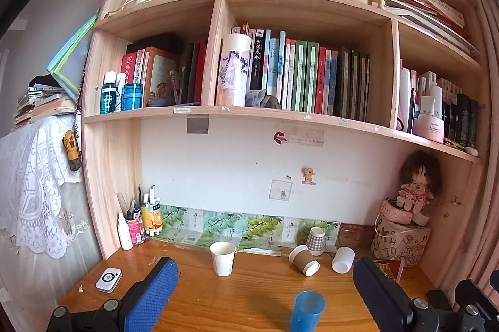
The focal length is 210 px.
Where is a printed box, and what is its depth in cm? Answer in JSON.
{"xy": [402, 242], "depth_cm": 61.6}
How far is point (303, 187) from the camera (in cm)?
73.2
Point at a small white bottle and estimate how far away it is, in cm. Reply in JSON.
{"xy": [125, 232], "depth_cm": 61.8}
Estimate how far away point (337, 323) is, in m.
0.43
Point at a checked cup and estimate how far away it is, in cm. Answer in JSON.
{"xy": [315, 240], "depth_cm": 71.0}
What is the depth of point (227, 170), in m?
0.73
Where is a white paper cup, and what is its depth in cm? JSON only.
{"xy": [223, 258], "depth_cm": 55.8}
